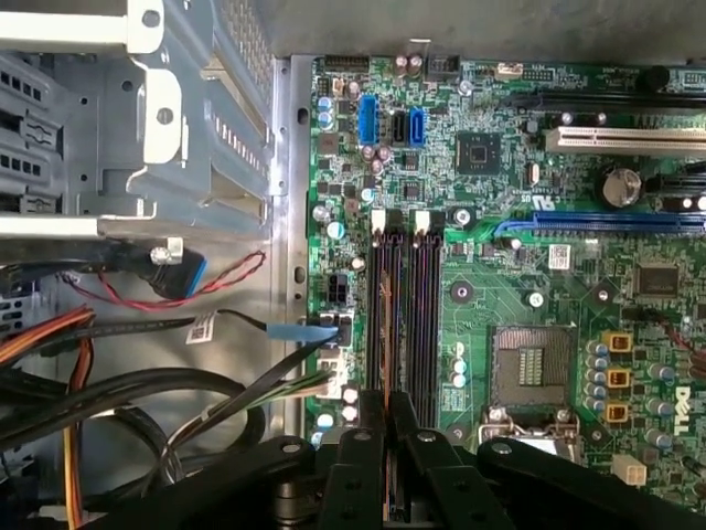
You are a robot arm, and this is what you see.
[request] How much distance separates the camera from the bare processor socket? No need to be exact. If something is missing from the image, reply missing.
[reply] About 229 mm
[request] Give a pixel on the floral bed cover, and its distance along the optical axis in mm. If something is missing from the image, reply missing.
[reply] missing
